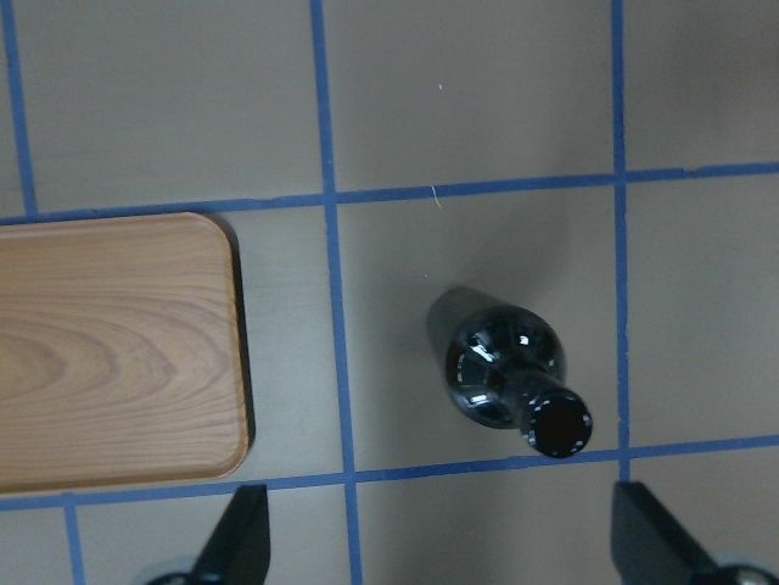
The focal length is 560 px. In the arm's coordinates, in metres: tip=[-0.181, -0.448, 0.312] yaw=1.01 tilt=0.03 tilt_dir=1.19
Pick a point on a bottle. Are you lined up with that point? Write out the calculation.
Bottle: pixel (502, 358)
Where the gripper would land: (397, 324)
Gap right in the image ≈ 0.052 m
Gap up in the image ≈ 0.007 m (measured parallel to the ground, though from here the point appears below the landing spot)
Image right, in the arm's axes = (cos(yaw), sin(yaw)) = (cos(1.01), sin(1.01)) = (0.532, 0.847)
Image up, in the arm's axes = (-sin(yaw), cos(yaw)) = (-0.847, 0.532)
Move = gap right · image right + gap up · image up = 0.052 · (0.532, 0.847) + 0.007 · (-0.847, 0.532) = (0.022, 0.048) m
Goal = tip + move = (-0.181, -0.448) + (0.022, 0.048) = (-0.159, -0.400) m
Length of the move = √(0.022² + 0.048²) = 0.053 m
Lined up (within 0.02 m)? 0.053 ≥ 0.02, so no
